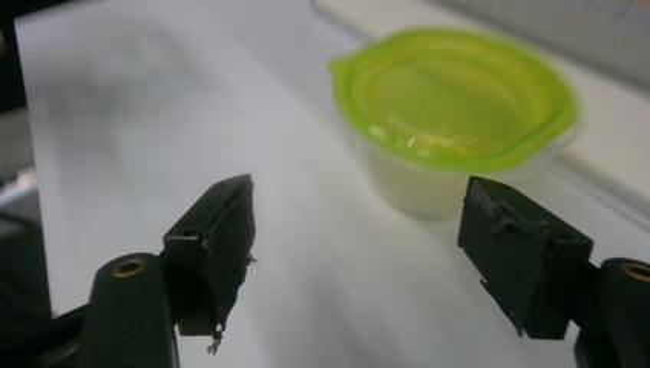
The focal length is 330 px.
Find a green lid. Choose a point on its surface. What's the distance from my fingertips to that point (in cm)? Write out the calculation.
Where the fingertips would meet: pixel (350, 209), depth: about 11.2 cm
Green lid: pixel (445, 94), depth: about 16.1 cm
Ahead = object depth - fingertip depth = 16.1 - 11.2 = 4.9 cm
Right of the fingertips: about 5.0 cm
Down from the fingertips: about -5.2 cm
Straight-line distance = sqrt(ahead^2 + right^2 + down^2) = sqrt(4.9^2 + 5.0^2 + (-5.2)^2) = 8.7 cm
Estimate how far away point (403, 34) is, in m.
0.187
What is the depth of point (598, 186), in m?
0.180
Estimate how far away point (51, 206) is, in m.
0.212
